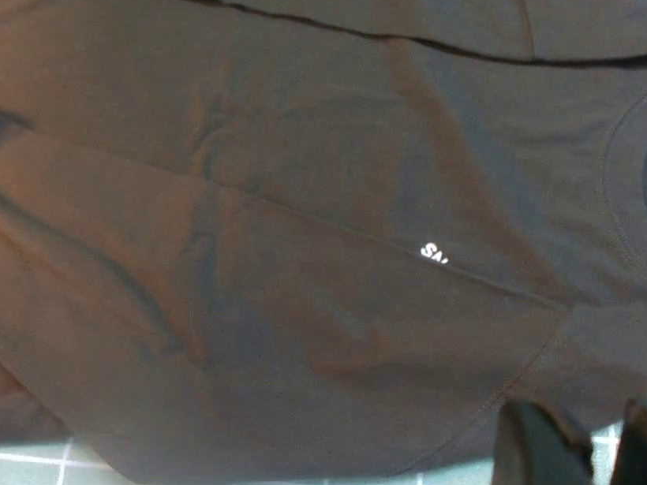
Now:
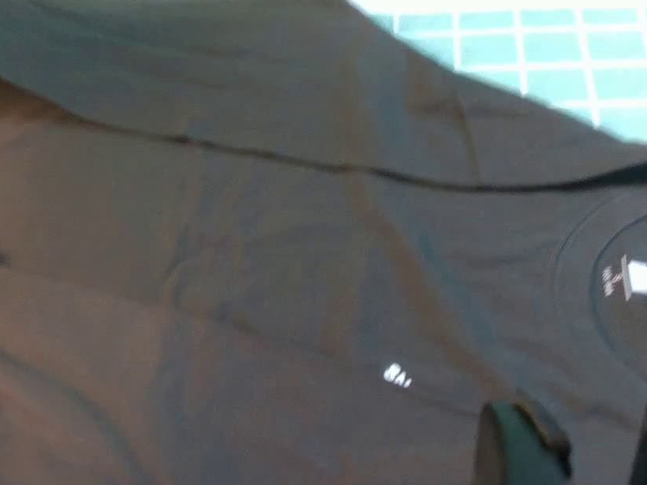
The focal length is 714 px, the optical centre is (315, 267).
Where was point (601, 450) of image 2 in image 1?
[643, 334]
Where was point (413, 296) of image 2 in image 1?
[455, 173]
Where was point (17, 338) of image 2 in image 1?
[45, 203]
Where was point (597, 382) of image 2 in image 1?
[644, 266]
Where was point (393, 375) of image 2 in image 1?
[430, 253]
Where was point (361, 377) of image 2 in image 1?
[397, 253]
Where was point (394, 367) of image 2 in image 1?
[432, 245]
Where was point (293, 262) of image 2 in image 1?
[330, 134]
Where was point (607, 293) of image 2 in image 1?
out of view
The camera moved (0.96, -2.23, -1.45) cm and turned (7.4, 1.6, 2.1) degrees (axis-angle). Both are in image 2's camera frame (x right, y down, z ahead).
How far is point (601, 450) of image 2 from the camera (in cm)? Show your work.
Match in image 1: (643, 334)
Lens distortion: small
With the camera's turn undone = (643, 334) rotated by (-7.4, -1.6, -2.1) degrees = (629, 415)
Disparity in y = 415 - 450 = -35 px
Pixels from centre = 415 - 267 = 148 px
Depth = (focal length × move down - pixels from centre × move ahead) / disparity = (714 × (-2.23) - 148 × (-1.45)) / (-35) = (-1592.22 - (-214.6)) / (-35) = -1377.62 / (-35) = 39.4 cm
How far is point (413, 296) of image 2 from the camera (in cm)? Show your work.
Match in image 1: (455, 173)
Lens distortion: small
With the camera's turn undone = (455, 173) rotated by (-7.4, -1.6, -2.1) degrees = (431, 261)
Disparity in y = 261 - 296 = -35 px
Pixels from centre = 261 - 267 = -6 px
Depth = (focal length × move down - pixels from centre × move ahead) / disparity = (714 × (-2.23) - (-6) × (-1.45)) / (-35) = (-1592.22 - 8.7) / (-35) = -1600.92 / (-35) = 45.7 cm
